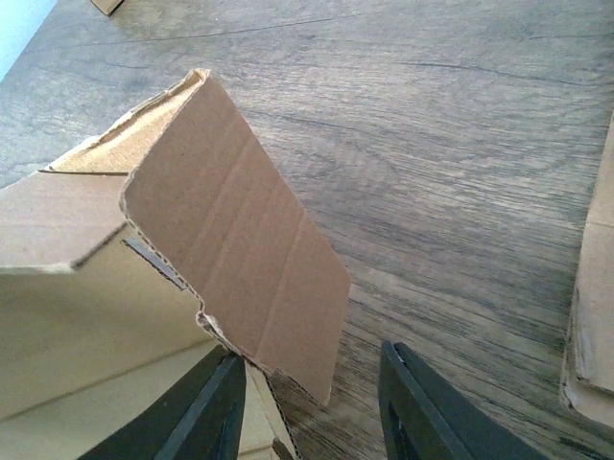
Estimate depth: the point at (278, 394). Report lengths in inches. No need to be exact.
roughly 6 inches
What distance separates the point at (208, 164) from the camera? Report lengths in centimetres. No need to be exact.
roughly 9 centimetres
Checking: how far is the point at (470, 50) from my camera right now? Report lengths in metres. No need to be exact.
roughly 0.18 metres
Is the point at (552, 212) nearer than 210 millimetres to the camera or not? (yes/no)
yes
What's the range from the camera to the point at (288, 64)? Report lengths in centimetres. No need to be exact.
roughly 24 centimetres
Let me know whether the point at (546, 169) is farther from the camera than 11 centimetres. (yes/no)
yes
